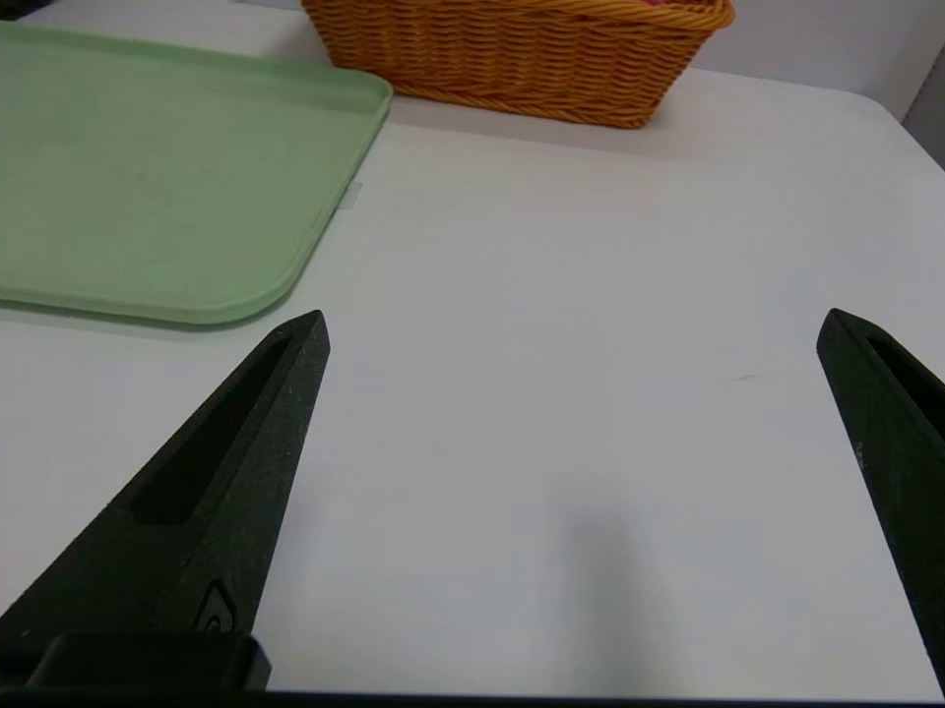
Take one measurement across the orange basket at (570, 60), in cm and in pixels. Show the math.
True span ≈ 23.7 cm
Edge pixels: (334, 63), (688, 63)
Span in the image = 688 - 334 = 354 px
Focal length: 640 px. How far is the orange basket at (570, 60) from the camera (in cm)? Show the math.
Distance = focal length × true span / span in the image = 640 × 23.7 / 354 = 42.8 cm
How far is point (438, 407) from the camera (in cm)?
24.1
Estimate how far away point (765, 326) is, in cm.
30.0
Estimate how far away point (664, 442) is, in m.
0.241
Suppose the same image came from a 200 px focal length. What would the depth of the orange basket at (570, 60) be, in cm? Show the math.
Distance = focal length × true span / span in the image = 200 × 23.7 / 354 = 13.4 cm
